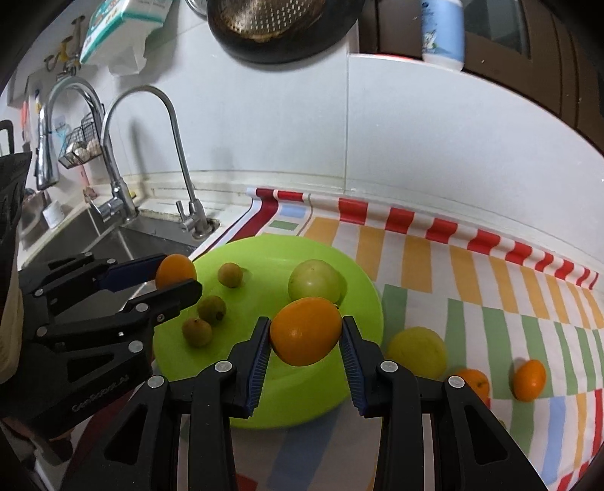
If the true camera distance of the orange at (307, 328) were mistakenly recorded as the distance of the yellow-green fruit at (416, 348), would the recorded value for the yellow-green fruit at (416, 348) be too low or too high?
too low
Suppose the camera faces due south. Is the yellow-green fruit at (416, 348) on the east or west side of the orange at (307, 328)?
west
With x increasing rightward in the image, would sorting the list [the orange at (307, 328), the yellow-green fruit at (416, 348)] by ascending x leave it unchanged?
yes
